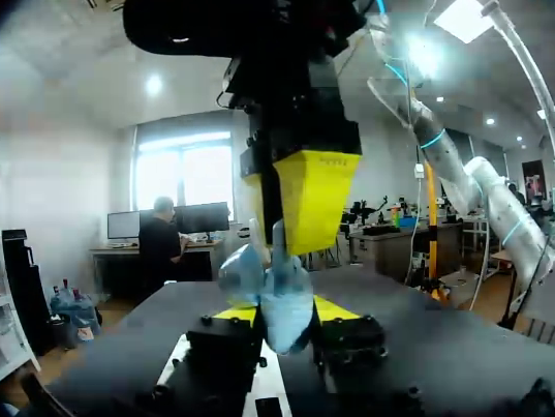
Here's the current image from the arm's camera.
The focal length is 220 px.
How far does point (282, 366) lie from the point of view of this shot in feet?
0.8

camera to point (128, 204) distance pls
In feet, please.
8.6

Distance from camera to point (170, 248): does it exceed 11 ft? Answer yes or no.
No

